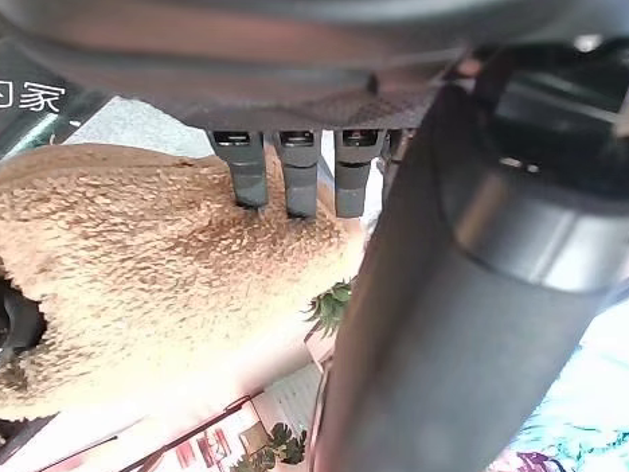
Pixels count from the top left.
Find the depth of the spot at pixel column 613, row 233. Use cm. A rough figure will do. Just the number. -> 5
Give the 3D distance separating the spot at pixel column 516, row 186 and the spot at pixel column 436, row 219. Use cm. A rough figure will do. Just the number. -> 1
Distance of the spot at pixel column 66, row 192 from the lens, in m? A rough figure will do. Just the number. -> 0.14
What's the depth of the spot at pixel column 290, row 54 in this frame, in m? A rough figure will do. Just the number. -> 0.06
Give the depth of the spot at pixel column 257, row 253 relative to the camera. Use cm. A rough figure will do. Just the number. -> 17
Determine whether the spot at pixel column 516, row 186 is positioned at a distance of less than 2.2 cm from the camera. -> No.
